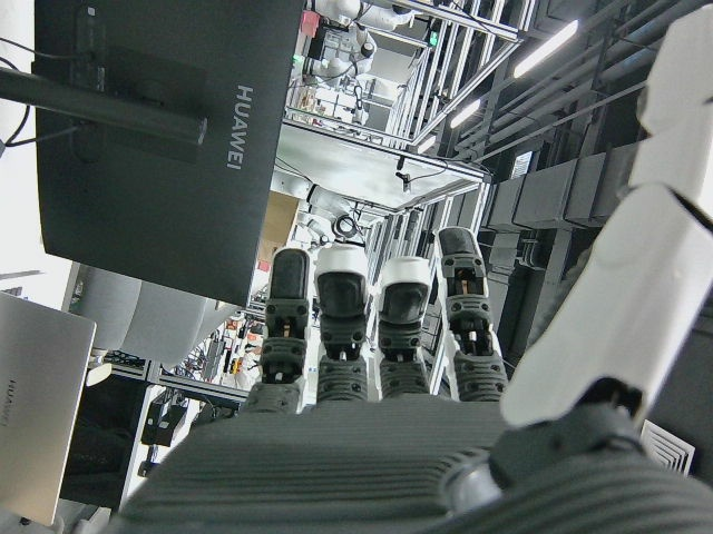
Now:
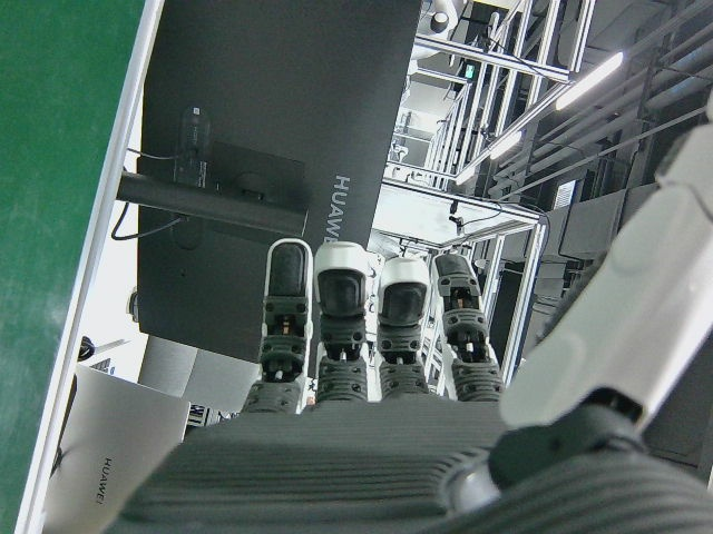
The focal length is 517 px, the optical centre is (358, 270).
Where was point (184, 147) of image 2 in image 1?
[80, 49]
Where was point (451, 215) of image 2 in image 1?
[398, 171]
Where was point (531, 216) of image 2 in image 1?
[476, 174]
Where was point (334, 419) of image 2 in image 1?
on the gripper
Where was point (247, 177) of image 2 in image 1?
[147, 85]
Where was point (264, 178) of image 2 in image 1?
[165, 86]
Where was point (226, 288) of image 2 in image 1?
[131, 205]
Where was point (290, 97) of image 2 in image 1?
out of view
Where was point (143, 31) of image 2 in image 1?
out of view
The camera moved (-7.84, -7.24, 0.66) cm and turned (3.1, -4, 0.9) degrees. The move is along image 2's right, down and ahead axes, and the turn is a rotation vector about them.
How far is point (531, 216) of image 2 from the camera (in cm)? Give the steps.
Match in image 1: (476, 174)
Lens distortion: small
Corrected for the turn = (476, 174) rotated by (-3.1, 4, -0.9) degrees = (512, 199)
Disparity in x = 512 − 531 = -19 px
Pixels from centre = 512 − 358 = 154 px
Depth = (focal length × move right − pixels from centre × move ahead) / disparity = (517 × (-7.84) − 154 × 0.66) / (-19) = (-4053.28 − 101.64) / (-19) = -4154.92 / (-19) = 218.7 cm
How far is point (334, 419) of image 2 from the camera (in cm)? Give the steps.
Match in image 1: it moves with the camera, so can't triangulate
Depth by eye ≈ 11.6 cm
